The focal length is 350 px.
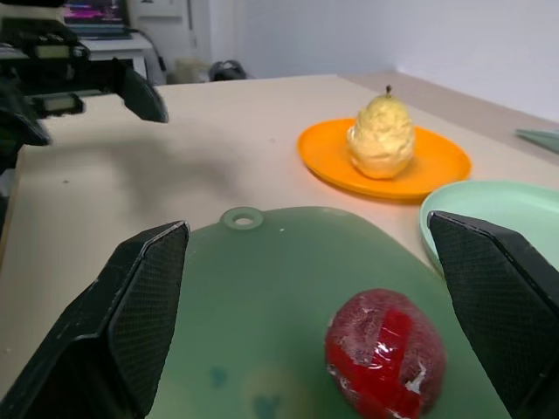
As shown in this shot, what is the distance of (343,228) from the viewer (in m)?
0.304

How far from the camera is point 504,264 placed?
0.069m

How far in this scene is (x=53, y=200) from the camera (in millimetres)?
327

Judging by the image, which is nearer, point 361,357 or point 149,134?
point 361,357

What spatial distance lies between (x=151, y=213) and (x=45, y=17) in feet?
0.538

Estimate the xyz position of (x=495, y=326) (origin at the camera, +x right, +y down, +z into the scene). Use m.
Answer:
(0.047, 0.025, 0.072)

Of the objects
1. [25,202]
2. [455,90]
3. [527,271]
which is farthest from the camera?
[455,90]

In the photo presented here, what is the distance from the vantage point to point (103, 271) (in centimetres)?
6.8

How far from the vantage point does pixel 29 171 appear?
0.371 meters

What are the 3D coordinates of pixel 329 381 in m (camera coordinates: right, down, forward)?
(0.030, 0.095, 0.188)

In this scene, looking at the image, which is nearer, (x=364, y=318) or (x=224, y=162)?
(x=364, y=318)

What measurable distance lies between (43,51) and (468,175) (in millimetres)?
394

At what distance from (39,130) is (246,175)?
220mm

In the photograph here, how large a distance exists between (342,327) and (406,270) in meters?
0.118

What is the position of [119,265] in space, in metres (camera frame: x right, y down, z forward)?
(-0.031, 0.011, 0.068)

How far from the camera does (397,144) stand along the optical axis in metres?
0.344

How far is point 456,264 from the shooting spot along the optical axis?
0.087 metres

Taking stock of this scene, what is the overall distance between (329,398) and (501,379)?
12.9 cm

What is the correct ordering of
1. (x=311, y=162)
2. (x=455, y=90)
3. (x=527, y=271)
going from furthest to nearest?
1. (x=455, y=90)
2. (x=311, y=162)
3. (x=527, y=271)

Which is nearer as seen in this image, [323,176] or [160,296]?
[160,296]

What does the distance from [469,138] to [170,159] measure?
1.376 feet

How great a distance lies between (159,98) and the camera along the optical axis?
242 mm

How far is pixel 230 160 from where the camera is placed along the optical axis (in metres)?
0.410
